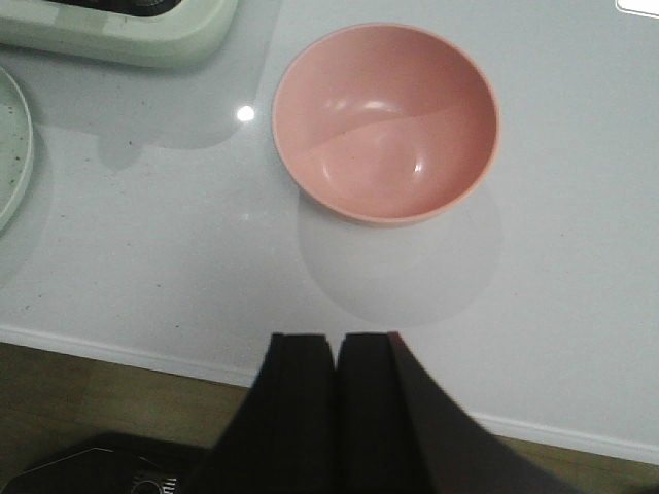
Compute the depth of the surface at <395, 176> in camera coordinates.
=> About 33.9 centimeters.
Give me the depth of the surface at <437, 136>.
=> About 34.6 centimeters.
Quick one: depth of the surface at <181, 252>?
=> About 33.2 centimeters.
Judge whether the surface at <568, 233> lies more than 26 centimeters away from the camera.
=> Yes.
